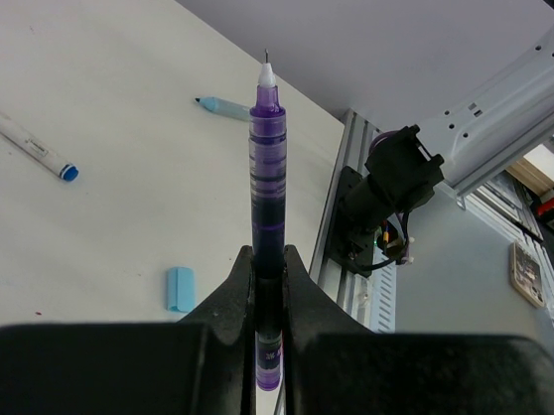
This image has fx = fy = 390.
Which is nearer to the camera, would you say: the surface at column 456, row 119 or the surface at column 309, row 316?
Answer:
The surface at column 309, row 316
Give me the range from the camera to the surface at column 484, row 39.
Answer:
653 mm
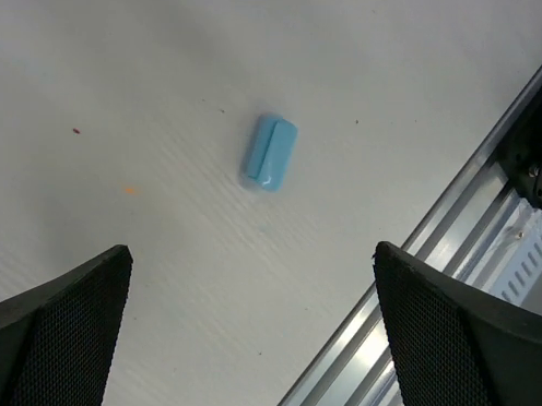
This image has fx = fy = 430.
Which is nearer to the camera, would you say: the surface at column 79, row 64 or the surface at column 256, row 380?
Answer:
The surface at column 79, row 64
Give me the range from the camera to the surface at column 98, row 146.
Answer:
224 mm
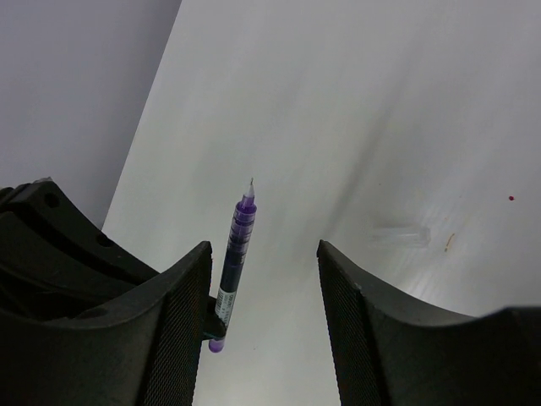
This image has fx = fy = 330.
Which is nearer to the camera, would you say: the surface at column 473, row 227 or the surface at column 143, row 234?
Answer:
The surface at column 473, row 227
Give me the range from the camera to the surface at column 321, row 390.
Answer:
270 mm
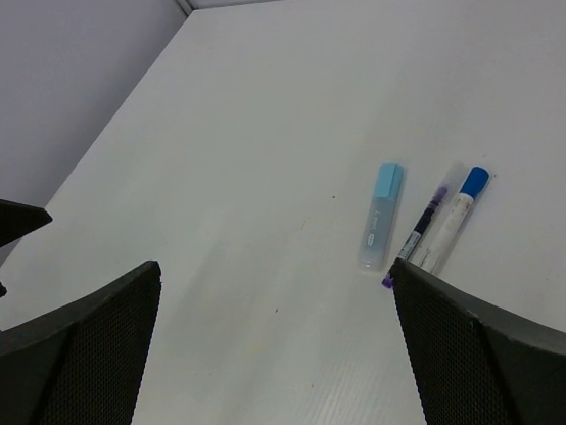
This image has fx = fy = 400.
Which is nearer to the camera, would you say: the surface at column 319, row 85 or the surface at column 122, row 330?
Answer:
The surface at column 122, row 330
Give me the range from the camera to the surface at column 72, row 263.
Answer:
594 mm
